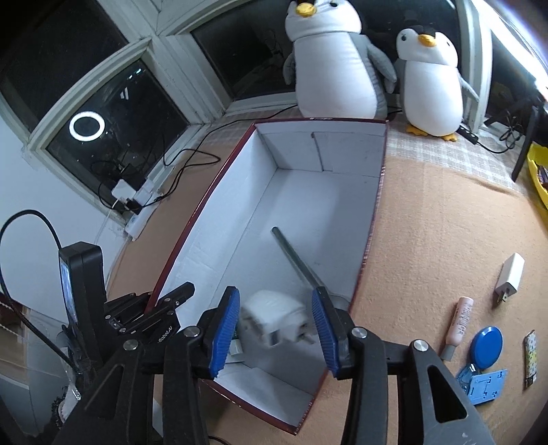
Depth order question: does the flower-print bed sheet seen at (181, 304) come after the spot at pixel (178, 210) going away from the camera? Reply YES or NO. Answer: Not in the image.
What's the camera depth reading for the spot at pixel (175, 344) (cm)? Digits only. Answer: 6.7
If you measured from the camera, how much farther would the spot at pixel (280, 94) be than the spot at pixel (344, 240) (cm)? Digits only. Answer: 22.1
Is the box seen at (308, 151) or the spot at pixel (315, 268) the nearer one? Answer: spot at pixel (315, 268)
